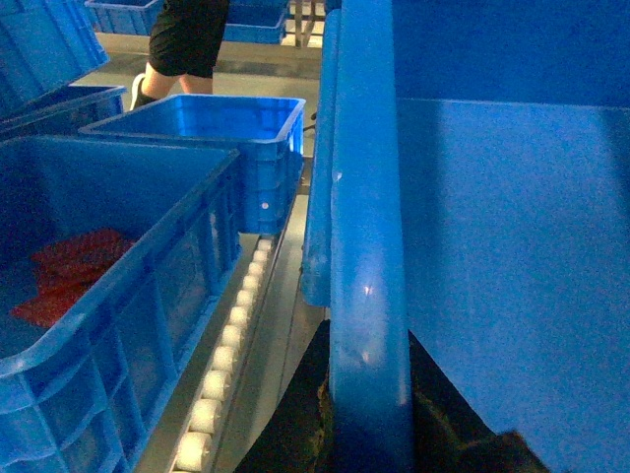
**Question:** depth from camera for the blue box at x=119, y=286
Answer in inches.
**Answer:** 10.6 inches

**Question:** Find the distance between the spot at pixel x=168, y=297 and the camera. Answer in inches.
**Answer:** 14.5 inches

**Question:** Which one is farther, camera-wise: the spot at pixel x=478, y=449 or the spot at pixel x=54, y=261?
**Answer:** The spot at pixel x=54, y=261

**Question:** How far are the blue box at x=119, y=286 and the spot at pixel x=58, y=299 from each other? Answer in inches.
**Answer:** 10.3 inches

